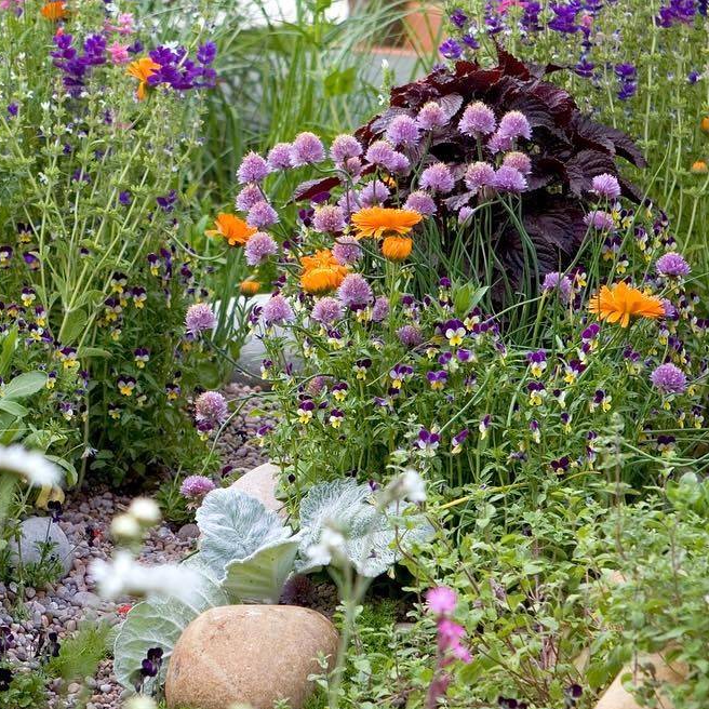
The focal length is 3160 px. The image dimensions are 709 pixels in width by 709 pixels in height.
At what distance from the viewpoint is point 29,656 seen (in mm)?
6923

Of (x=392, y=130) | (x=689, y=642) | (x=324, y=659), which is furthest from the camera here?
(x=392, y=130)

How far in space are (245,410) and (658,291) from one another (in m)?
2.03

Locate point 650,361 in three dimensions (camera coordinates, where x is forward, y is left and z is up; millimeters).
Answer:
(7484, -698, -17)

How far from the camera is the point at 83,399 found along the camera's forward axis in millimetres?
8163

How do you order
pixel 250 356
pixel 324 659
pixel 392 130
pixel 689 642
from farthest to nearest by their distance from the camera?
pixel 250 356, pixel 392 130, pixel 324 659, pixel 689 642

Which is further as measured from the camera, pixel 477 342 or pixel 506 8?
pixel 506 8

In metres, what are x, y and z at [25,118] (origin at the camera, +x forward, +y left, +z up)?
(8.61, 0.90, 0.64)

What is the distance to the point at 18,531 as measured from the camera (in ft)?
23.5

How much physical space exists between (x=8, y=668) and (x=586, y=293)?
188 centimetres

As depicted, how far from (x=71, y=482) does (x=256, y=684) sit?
180 cm

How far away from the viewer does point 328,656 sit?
251 inches

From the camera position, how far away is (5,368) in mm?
7216

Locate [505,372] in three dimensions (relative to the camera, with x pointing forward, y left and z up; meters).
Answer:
(6.92, -0.33, -0.04)

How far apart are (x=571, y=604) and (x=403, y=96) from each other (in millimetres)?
2223

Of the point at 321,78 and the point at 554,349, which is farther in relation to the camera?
the point at 321,78

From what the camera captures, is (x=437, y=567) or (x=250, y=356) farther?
(x=250, y=356)

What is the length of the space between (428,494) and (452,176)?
1.20 m

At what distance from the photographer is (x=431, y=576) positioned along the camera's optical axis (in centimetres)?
617

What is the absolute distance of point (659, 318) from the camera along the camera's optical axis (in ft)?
24.3

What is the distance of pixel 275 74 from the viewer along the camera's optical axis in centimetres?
1171

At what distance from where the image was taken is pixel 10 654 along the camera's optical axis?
6883 mm

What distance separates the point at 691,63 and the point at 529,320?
1.56m
